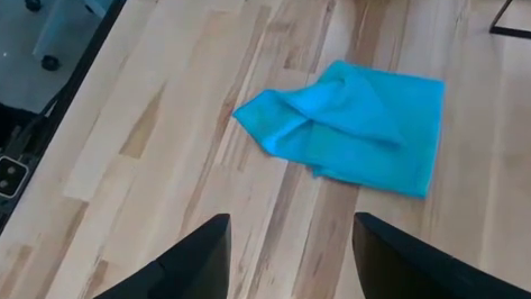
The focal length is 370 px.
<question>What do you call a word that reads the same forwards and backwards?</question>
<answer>A palindrome</answer>
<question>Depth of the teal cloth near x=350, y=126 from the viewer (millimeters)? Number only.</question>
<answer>421</answer>
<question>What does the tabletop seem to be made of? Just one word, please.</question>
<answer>Wood</answer>
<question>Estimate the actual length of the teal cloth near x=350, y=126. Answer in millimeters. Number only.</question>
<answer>232</answer>
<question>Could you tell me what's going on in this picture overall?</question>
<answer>A bright blue cloth lies partly folded on a light wooden tabletop made of strips in varied tones. Two dark gripper fingers reach in from the bottom of the view. Past the table's edge at the upper left, a bit of grey floor is visible.</answer>
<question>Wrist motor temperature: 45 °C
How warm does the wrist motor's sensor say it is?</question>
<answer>45 °C</answer>
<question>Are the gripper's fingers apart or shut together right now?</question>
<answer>The gripper is open, with a wide gap between its two fingers.</answer>
